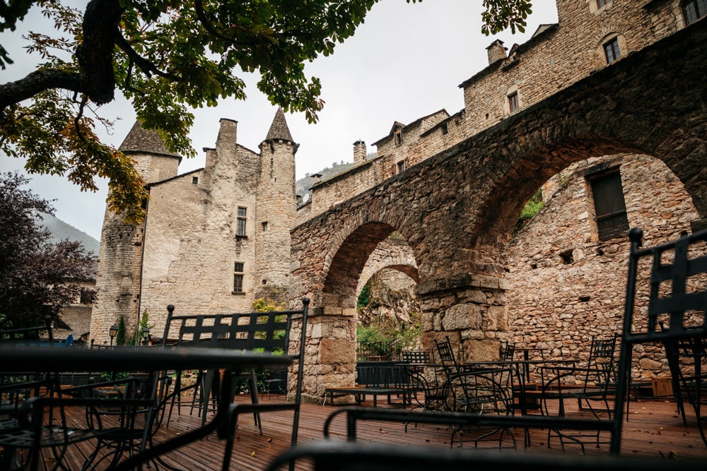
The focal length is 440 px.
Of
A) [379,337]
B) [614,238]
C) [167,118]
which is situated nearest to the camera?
[167,118]

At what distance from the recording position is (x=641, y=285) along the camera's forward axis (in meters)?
8.59

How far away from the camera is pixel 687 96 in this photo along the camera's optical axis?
3.84m

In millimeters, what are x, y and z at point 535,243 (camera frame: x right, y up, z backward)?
(4567, -213, -10945)

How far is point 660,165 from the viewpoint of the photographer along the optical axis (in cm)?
868

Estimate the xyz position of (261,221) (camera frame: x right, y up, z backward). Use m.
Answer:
(-4.75, 0.73, -22.48)

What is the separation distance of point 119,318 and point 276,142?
11.3 m

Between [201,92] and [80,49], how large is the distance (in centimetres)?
138

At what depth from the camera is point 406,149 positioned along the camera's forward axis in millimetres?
24047

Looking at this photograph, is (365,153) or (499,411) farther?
(365,153)

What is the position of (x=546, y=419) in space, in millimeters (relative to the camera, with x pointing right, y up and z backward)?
(502, -479, -1137)

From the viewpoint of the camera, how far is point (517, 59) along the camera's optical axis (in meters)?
18.9

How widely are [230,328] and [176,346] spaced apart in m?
1.14

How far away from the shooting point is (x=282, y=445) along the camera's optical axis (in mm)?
3602

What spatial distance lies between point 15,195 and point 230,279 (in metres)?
9.61

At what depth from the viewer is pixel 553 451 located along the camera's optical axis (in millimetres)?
3260

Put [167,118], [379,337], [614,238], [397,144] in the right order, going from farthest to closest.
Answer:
[397,144] > [379,337] > [614,238] > [167,118]

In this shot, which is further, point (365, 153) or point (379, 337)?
point (365, 153)

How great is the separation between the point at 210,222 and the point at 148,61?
16.4m

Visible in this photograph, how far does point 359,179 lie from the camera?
24.6m

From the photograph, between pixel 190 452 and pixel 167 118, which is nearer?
pixel 190 452

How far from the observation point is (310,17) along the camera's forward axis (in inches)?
194

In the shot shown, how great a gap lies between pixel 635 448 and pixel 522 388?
0.97 metres
